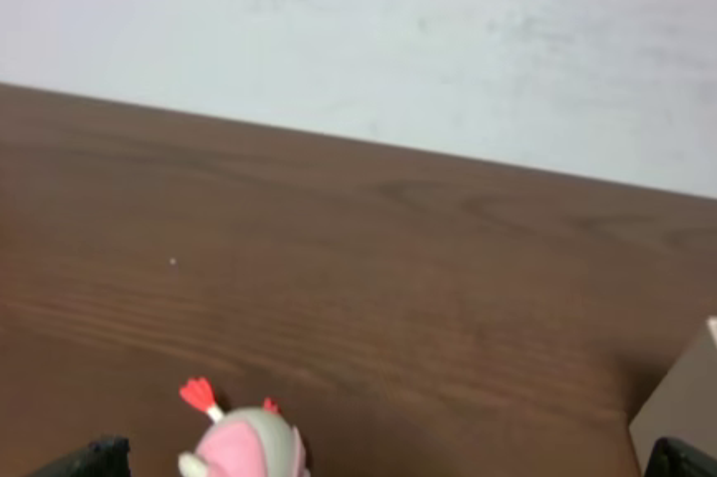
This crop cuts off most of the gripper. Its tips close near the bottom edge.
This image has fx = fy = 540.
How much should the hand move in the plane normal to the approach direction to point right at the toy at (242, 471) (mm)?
left by 63 / down by 116
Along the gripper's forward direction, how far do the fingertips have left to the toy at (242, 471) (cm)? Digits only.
11.1
